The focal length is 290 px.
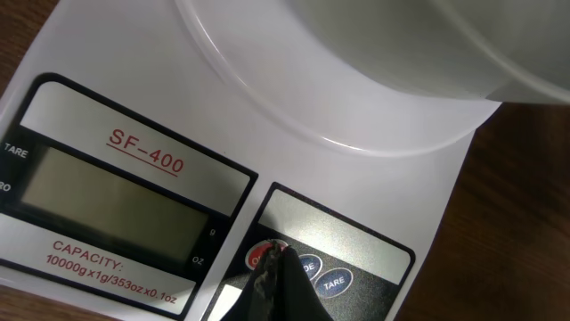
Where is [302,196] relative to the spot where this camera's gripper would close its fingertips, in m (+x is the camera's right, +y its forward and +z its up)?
(0.007, 0.008, 0.021)

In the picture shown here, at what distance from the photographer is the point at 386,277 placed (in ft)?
0.380

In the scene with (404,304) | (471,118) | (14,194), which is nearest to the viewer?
(14,194)

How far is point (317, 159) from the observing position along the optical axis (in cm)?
10.3

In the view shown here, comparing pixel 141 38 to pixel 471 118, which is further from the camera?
pixel 471 118

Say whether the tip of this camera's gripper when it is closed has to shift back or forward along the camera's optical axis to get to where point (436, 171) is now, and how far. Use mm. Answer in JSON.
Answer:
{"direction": "forward", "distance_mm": 24}

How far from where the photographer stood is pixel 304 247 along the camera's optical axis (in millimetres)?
105

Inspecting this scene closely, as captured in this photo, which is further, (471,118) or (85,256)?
(471,118)

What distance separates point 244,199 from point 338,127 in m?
0.040

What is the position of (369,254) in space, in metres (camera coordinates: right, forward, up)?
(0.033, 0.113, -0.037)

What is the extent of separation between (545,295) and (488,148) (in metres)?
0.099

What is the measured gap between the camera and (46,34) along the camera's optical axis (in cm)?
8.0

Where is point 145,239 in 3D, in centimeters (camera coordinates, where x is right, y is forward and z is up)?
(-4.5, 9.2, -2.5)

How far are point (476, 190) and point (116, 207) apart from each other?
0.560 feet

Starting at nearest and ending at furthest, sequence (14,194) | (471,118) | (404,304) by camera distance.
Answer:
(14,194)
(471,118)
(404,304)

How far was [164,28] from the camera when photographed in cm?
8.8

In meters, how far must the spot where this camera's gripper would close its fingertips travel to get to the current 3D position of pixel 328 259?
0.022

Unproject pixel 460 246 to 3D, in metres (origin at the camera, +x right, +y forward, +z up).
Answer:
(0.093, 0.153, -0.045)

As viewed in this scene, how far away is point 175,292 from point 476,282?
154 mm

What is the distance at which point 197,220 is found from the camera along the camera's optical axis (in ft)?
0.312

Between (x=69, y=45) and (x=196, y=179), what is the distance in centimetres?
5.2

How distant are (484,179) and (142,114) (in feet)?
0.562

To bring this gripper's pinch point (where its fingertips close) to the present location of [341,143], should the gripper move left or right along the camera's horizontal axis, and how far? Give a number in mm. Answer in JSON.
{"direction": "right", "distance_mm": 20}

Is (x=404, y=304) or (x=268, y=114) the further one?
(x=404, y=304)

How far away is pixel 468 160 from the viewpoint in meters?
0.155

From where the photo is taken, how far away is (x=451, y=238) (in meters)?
0.151

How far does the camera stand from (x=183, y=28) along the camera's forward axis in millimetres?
89
